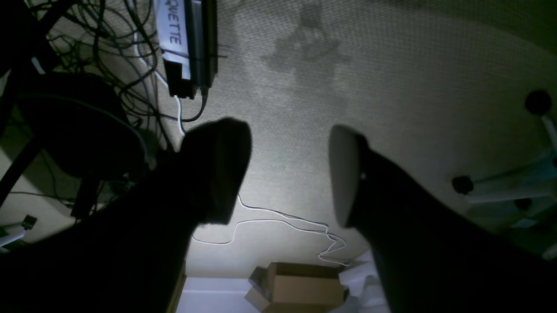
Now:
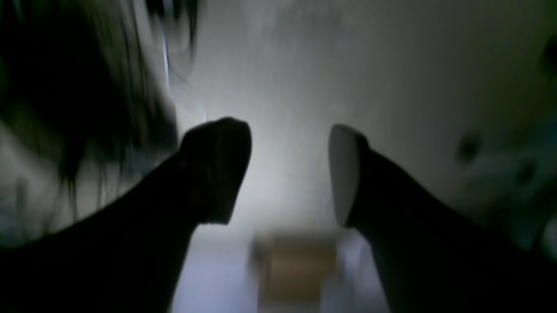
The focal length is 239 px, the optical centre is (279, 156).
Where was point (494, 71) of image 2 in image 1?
[474, 130]
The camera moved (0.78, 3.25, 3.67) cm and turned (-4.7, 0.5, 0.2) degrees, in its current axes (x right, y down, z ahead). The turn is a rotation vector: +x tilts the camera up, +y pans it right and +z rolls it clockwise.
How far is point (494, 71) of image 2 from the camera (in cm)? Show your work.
In image 1: (474, 130)
Lens distortion: small
Without the rotation = (474, 130) rotated by (4.7, -0.5, -0.2) degrees = (473, 110)
Disparity in y = 110 - 71 = 39 px
Pixels from centre = 110 - 156 = -46 px
Depth = (focal length * move down - pixels from centre * move ahead) / disparity = (239 * 3.25 - (-46) * 3.67) / 39 = (776.75 - (-168.82)) / 39 = 945.57 / 39 = 24.2 cm
